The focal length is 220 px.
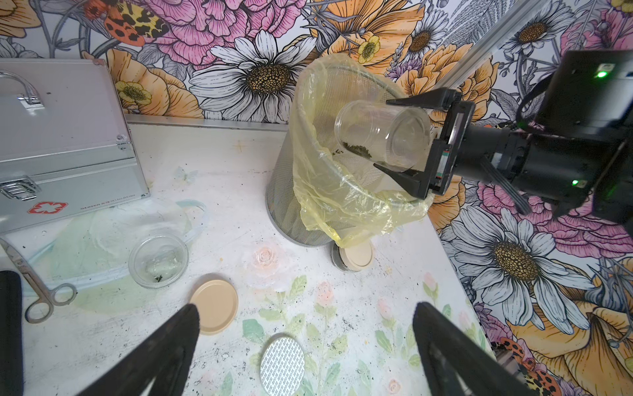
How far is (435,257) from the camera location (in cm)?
66.9

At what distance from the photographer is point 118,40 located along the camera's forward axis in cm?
38.1

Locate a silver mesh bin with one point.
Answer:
(284, 205)

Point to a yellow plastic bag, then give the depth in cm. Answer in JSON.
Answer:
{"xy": [342, 205], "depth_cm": 27.6}

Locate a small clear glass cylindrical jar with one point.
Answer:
(359,123)

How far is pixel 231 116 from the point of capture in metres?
0.59

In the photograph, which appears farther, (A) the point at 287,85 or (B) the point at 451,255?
(B) the point at 451,255

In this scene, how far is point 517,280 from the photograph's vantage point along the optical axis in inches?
23.98

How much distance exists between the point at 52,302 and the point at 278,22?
22.31 inches

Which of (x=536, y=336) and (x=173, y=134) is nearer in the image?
(x=173, y=134)

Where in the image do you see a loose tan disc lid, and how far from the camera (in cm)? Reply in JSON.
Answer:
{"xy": [213, 307], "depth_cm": 38.4}

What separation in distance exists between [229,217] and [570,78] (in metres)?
0.51

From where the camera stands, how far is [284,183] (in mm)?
405

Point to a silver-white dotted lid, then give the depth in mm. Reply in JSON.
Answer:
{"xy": [283, 365], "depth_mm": 388}

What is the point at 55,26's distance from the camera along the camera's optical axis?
34.1 cm

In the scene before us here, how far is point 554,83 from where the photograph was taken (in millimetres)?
207

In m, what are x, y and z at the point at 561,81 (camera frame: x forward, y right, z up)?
(0.201, 0.229, 0.094)

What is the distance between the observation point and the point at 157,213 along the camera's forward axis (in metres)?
0.42

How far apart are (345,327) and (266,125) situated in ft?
1.69

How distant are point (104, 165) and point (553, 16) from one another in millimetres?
956

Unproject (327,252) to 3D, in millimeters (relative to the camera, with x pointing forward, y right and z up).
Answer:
(529, 43, -136)
